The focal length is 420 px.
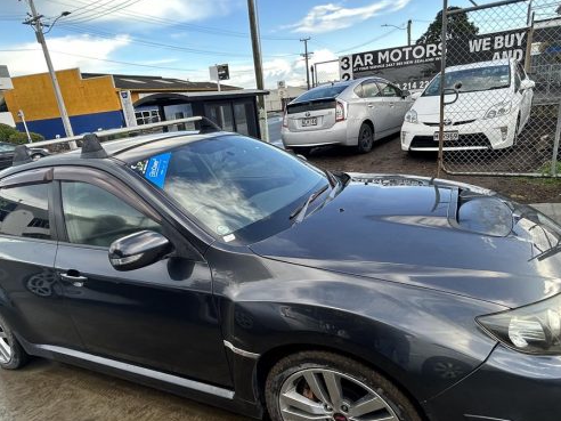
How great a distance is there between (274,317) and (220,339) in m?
0.37

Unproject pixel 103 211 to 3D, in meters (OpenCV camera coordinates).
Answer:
(-0.99, 0.01, 2.37)

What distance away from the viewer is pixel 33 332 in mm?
2822

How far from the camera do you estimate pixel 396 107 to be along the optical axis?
9847 millimetres

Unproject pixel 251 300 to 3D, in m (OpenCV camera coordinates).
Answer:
(-0.13, 0.40, 1.85)

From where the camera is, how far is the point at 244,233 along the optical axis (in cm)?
214

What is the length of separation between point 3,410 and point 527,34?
16030 millimetres

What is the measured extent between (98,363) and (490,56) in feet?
54.7

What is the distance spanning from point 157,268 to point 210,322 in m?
0.39

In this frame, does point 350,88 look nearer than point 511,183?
No

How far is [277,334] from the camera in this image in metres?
1.79

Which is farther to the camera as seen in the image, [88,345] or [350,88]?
[350,88]

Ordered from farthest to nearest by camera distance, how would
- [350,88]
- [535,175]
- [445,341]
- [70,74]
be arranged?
[70,74]
[350,88]
[535,175]
[445,341]

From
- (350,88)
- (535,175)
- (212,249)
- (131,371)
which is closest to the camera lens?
(212,249)

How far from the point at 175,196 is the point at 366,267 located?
1079 millimetres

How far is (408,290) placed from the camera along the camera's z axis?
164 cm

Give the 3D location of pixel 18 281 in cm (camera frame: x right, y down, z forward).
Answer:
(-168, 45, 269)

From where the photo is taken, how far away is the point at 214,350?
2049mm

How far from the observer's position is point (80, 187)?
246 centimetres

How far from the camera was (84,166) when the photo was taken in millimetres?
2442

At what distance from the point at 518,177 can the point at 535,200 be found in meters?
0.97

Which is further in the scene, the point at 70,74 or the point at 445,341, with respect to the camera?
the point at 70,74

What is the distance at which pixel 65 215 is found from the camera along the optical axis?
2.53 metres
